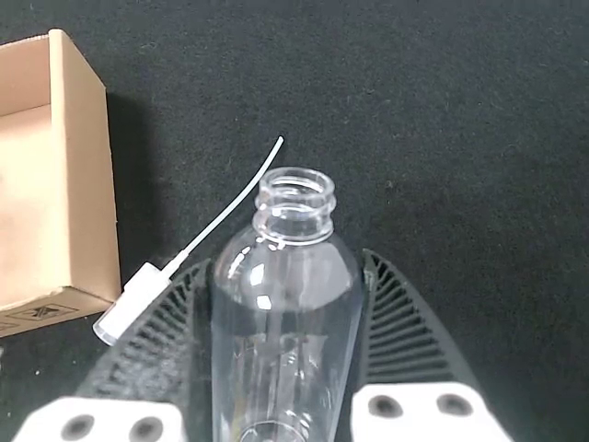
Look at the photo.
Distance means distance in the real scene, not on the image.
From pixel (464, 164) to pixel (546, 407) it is 12.6 cm.
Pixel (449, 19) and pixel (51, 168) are 27.3 cm apart.
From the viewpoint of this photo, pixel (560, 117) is 24.0 cm away.
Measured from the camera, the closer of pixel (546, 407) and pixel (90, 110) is pixel (546, 407).
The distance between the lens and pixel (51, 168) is 26.4 cm.
